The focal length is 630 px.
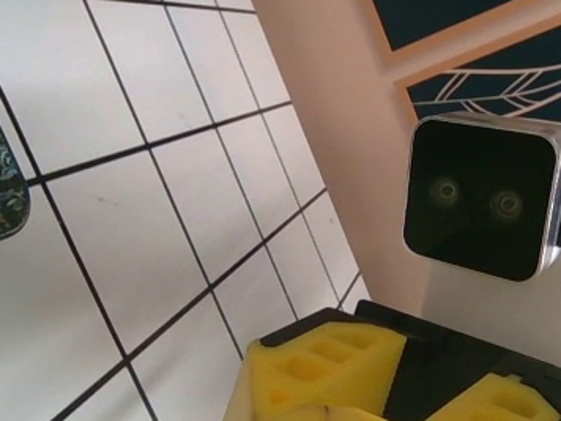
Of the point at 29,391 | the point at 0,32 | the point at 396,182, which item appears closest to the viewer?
the point at 29,391

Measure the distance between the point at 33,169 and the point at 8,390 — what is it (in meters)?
0.106

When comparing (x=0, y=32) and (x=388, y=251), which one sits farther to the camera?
(x=388, y=251)

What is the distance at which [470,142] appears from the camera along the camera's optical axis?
15.9 centimetres

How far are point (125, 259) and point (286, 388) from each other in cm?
23.8

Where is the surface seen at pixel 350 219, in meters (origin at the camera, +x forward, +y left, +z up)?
(0.721, -0.082, -0.011)

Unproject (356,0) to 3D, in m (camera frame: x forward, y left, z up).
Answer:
(0.672, -0.083, 0.227)

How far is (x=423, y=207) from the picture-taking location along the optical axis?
6.66 inches

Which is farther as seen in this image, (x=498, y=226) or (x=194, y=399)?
(x=194, y=399)

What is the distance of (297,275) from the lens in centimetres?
54.0

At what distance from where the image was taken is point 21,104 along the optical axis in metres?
0.315

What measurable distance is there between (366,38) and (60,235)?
0.464 metres

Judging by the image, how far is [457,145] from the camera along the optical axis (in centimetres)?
16.1

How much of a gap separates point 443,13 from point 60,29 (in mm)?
427

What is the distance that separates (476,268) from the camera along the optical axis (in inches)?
6.49

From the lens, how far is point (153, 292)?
1.180 ft

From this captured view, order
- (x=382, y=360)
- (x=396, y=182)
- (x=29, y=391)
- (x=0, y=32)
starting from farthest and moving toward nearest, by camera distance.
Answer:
(x=396, y=182)
(x=0, y=32)
(x=29, y=391)
(x=382, y=360)

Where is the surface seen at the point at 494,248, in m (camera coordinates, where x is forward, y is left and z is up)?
(0.161, -0.056, -0.010)

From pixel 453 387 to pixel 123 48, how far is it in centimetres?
32.9

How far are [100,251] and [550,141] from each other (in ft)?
0.808

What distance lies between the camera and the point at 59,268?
302 mm

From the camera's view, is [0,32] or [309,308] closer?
[0,32]

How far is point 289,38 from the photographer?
2.288ft
